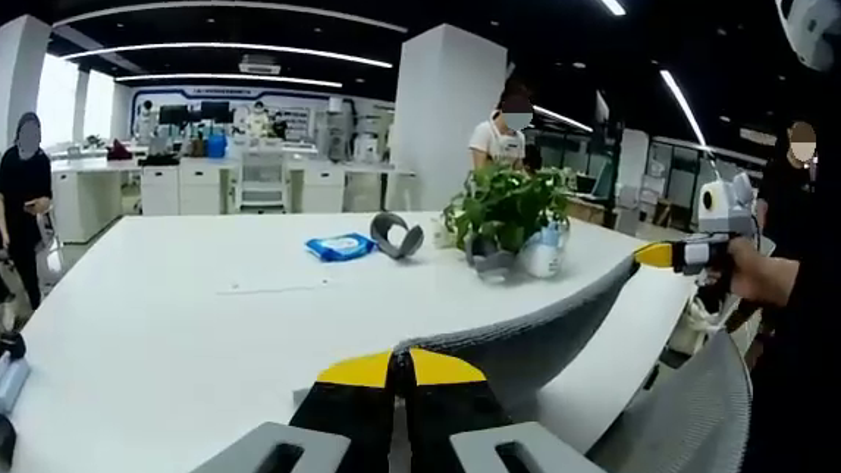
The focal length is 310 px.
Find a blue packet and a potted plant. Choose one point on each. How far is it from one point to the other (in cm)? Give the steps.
Blue packet: at (350, 247), depth ≈ 84.1 cm
Potted plant: at (505, 204), depth ≈ 82.8 cm
Difference across the image ≈ 44.4 cm
Depth difference = 84.1 - 82.8 = 1.3 cm
Total distance = √(difference across the image² + depth difference²) = √(44.4² + 1.3²) = 44.4 cm
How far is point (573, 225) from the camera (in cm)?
161.0
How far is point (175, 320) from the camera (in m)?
0.401
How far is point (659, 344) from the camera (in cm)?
46.4
